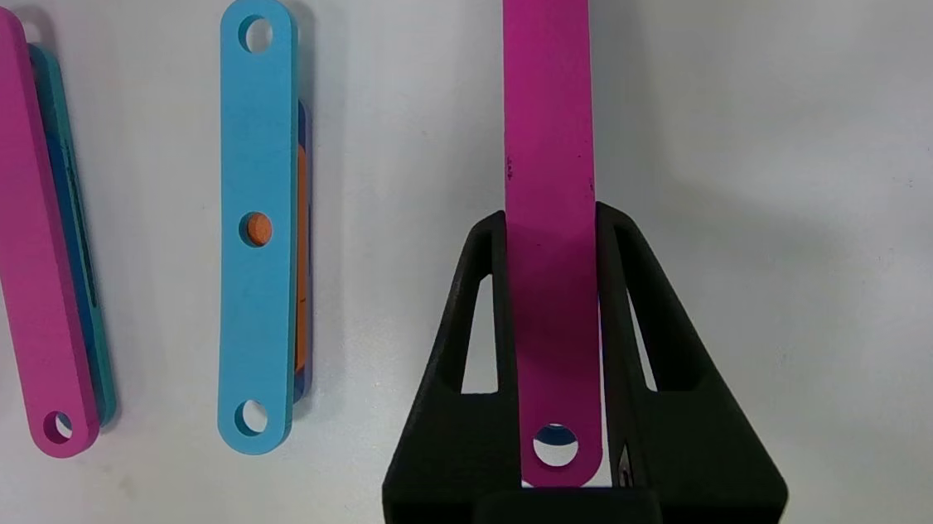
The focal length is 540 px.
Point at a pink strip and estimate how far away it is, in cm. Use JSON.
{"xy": [550, 194], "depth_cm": 12.1}
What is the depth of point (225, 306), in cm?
14.2
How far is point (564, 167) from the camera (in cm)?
12.0
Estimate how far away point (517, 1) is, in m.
0.121
